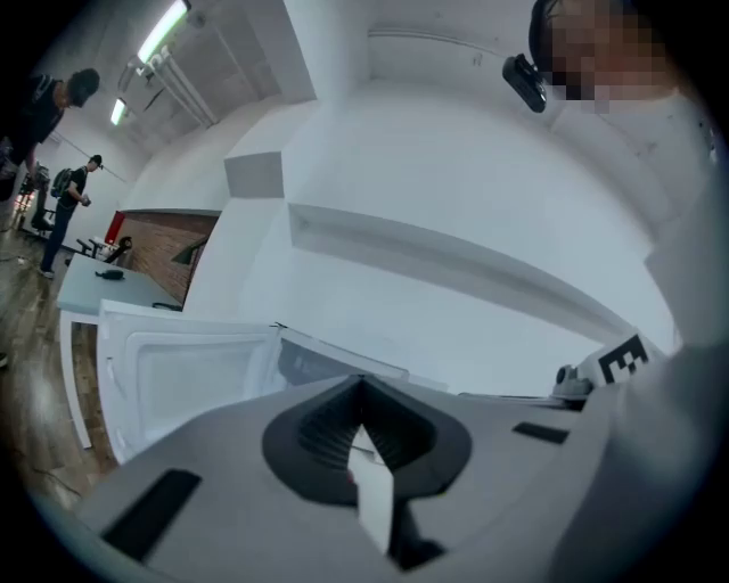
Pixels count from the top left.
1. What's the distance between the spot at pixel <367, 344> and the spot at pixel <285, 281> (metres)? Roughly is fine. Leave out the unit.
0.49
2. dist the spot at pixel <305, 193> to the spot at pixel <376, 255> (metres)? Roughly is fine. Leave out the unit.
0.43
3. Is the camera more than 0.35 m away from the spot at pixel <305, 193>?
Yes.
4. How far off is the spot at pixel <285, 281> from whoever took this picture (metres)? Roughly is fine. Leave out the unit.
0.79
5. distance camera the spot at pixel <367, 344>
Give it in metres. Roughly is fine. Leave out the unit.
0.69
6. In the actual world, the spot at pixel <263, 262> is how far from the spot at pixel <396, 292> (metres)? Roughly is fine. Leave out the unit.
0.59
